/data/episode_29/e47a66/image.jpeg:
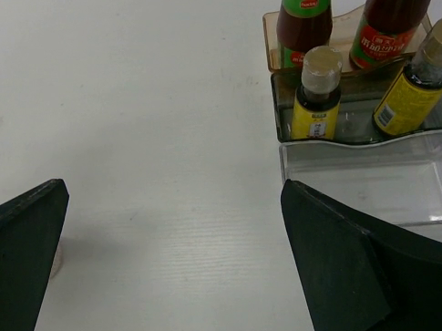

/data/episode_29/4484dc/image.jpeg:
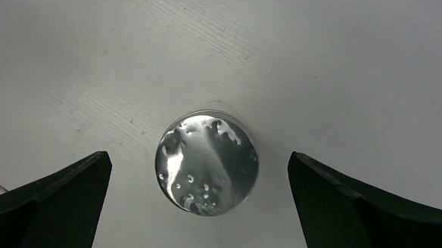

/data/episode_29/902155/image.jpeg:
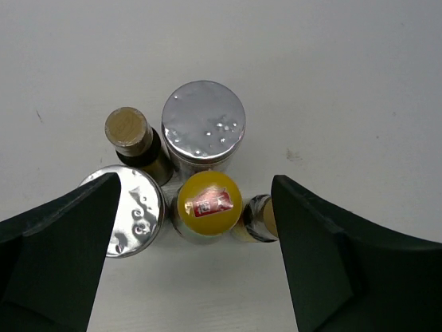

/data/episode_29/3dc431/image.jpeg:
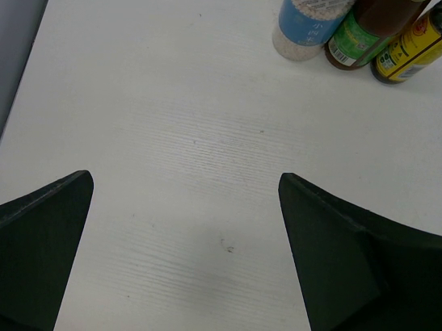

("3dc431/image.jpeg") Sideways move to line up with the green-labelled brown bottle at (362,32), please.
15.2 cm right

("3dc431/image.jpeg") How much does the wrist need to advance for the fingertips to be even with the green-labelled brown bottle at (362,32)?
17.2 cm

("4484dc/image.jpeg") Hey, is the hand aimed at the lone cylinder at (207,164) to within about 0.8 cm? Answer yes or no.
no

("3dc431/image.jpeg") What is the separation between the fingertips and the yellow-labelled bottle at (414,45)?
25.5 cm

